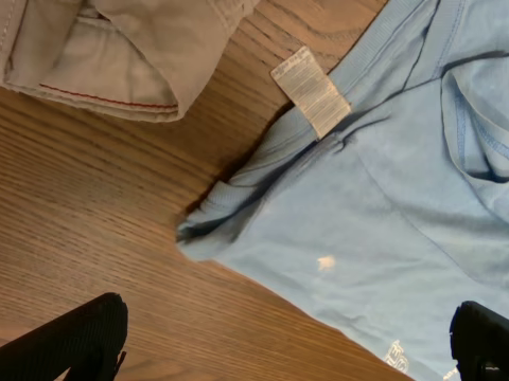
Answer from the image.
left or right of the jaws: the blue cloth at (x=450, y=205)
Right.
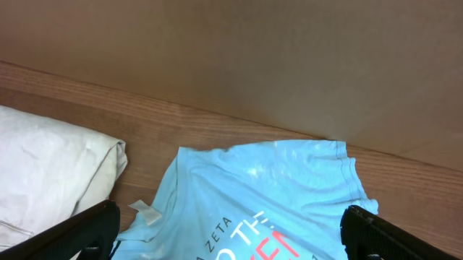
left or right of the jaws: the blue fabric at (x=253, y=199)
Right.
